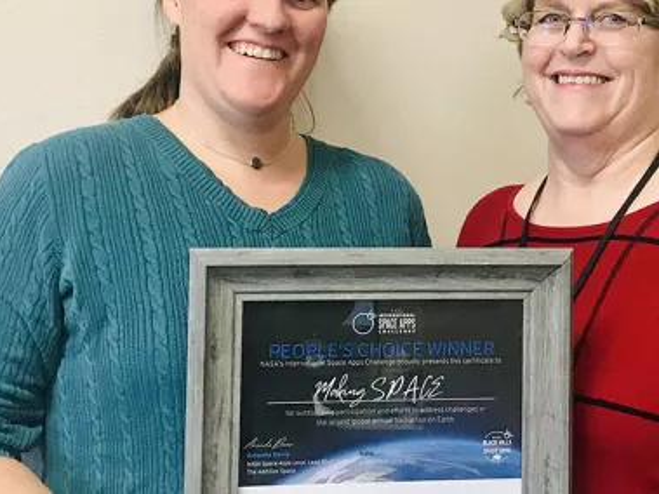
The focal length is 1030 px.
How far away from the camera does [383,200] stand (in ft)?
4.34

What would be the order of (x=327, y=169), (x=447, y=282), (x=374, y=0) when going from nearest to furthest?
1. (x=447, y=282)
2. (x=327, y=169)
3. (x=374, y=0)

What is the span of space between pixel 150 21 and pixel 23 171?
454mm

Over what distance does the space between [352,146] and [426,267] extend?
69 centimetres

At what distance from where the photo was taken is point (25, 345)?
43.4 inches

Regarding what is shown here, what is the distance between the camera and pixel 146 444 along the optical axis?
113 centimetres

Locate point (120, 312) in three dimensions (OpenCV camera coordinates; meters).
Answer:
(-0.22, 0.07, 1.13)

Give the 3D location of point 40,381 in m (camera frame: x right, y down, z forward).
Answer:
(-0.31, 0.14, 1.14)

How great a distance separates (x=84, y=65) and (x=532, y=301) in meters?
0.78

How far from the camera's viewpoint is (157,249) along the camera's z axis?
1.14m

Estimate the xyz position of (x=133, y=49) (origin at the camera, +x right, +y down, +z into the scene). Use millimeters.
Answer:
(-277, -280, 1504)

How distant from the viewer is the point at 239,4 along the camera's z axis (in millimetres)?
1174

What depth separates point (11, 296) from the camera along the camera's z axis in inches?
42.7

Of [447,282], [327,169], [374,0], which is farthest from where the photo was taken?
[374,0]

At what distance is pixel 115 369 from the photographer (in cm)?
113

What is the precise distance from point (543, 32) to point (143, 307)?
585mm

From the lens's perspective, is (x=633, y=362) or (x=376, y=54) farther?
(x=376, y=54)

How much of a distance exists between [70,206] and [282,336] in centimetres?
30

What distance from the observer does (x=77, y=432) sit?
1.14 metres

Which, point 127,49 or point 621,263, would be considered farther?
point 127,49

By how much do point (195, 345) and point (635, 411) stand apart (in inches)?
19.0

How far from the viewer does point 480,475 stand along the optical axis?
3.30 feet

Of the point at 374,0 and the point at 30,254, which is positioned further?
the point at 374,0
